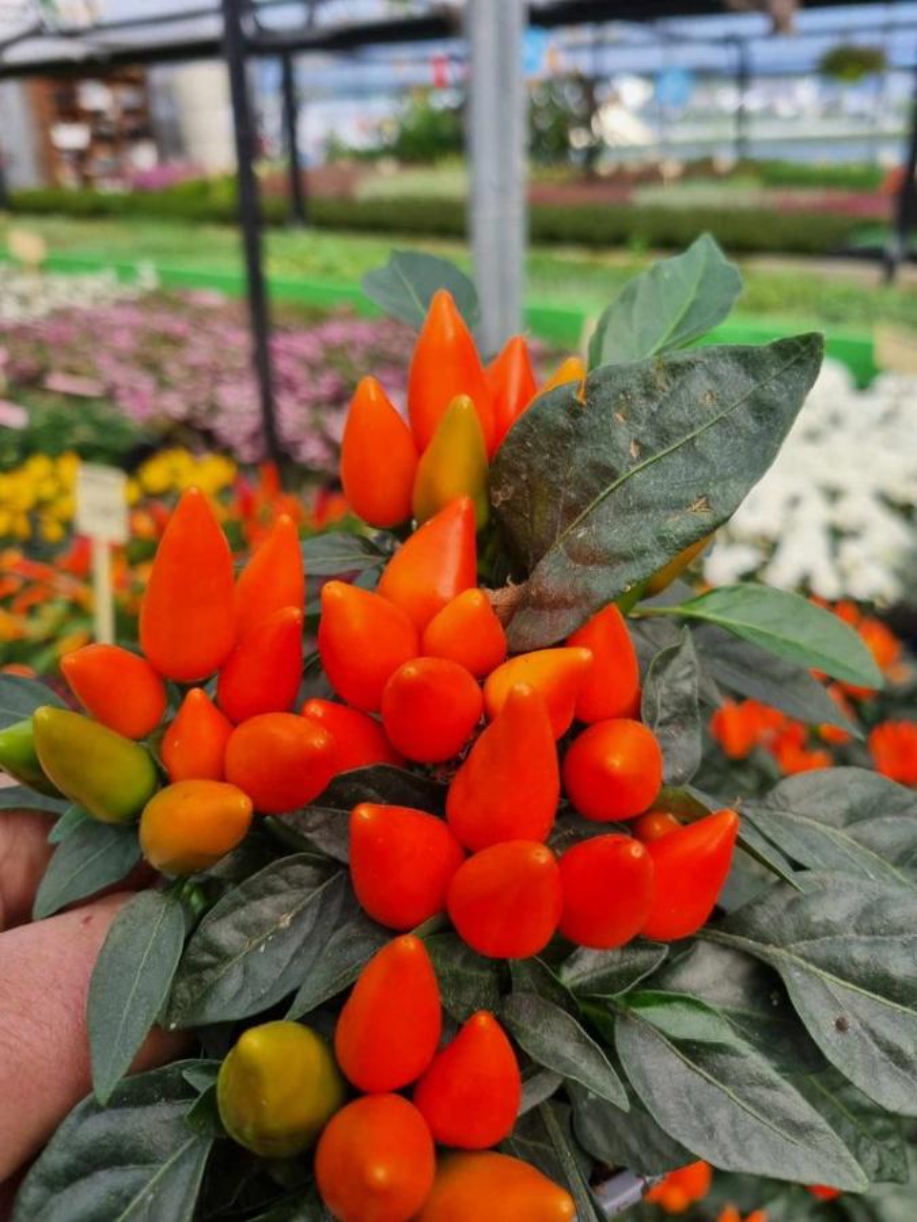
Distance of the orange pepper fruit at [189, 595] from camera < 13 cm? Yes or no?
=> no
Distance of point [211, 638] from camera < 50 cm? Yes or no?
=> yes
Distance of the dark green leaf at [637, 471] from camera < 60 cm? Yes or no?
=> yes
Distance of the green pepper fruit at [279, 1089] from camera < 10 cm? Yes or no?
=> no
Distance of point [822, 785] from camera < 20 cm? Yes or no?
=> no
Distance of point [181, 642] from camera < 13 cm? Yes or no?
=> no
